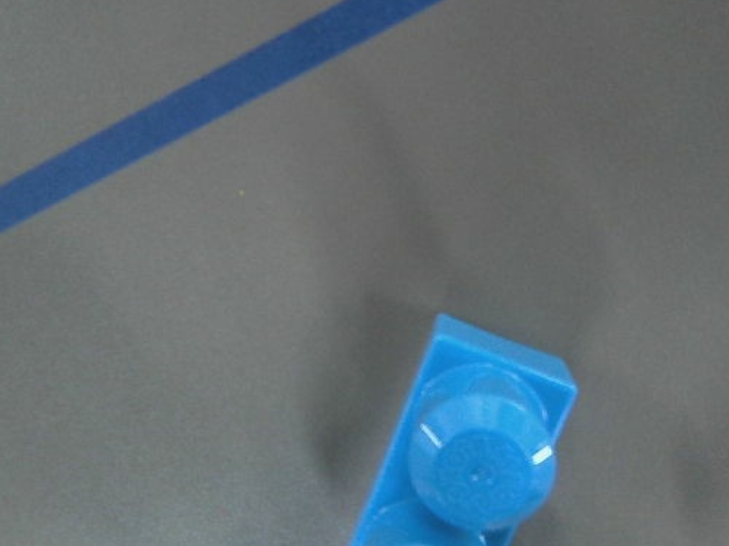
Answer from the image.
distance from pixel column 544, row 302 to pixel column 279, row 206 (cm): 6.5
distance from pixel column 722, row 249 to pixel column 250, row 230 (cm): 10.7
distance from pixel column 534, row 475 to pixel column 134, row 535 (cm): 11.1
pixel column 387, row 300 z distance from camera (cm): 15.9
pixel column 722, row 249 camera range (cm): 14.6
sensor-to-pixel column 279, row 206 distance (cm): 15.9
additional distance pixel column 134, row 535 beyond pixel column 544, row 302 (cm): 2.6
